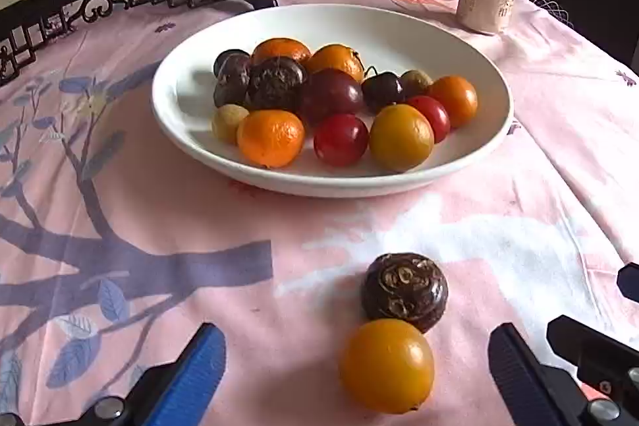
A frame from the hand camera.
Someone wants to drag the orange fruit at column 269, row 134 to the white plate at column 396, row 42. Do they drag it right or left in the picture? Right.
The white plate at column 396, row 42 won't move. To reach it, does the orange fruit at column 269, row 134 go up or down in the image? Up.
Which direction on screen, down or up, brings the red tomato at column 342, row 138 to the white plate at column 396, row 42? Up.
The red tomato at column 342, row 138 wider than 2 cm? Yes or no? Yes.
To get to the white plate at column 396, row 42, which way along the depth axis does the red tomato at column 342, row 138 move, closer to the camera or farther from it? Farther.
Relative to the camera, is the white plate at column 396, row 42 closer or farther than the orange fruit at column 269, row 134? Farther.
